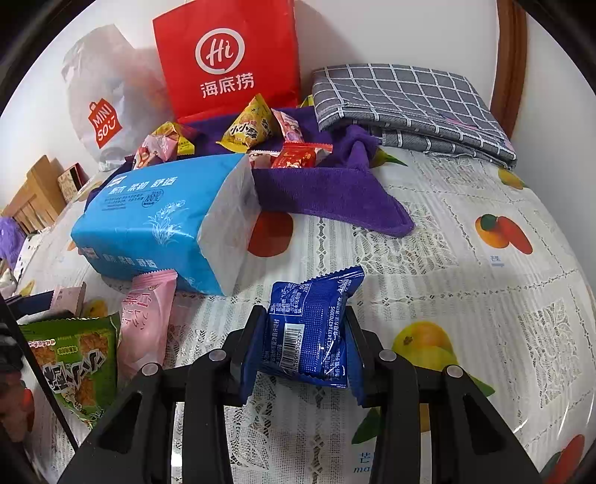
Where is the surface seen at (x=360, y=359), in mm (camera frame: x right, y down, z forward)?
(21, 38, 75)

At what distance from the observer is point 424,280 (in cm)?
13.6

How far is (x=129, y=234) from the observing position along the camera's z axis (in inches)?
4.24

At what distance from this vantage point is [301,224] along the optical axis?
0.579 feet

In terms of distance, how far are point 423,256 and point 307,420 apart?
0.425 feet

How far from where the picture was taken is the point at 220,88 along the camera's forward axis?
0.928 feet

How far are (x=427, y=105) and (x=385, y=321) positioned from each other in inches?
13.95

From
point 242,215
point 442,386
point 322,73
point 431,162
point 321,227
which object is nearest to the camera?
point 442,386

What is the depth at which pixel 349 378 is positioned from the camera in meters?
0.080

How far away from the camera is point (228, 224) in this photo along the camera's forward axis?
0.439 feet

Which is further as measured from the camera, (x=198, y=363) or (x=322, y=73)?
(x=322, y=73)

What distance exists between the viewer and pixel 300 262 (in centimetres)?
15.4

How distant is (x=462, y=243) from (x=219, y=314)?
0.615ft

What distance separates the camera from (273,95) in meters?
0.296

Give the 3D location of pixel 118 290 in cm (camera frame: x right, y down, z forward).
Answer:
(-15.4, 3.1, 14.4)

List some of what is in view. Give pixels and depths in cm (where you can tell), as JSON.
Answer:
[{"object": "blue snack packet", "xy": [313, 328], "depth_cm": 10.0}, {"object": "green snack bag", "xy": [81, 361]}, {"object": "red paper bag", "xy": [227, 63], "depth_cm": 24.9}, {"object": "white plastic bag", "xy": [107, 97]}, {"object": "blue tissue pack", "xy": [159, 220], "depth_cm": 10.6}, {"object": "folded grey checked cloth", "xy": [406, 104], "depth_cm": 26.1}]

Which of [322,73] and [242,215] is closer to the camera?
[242,215]

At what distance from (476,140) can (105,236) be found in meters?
0.423
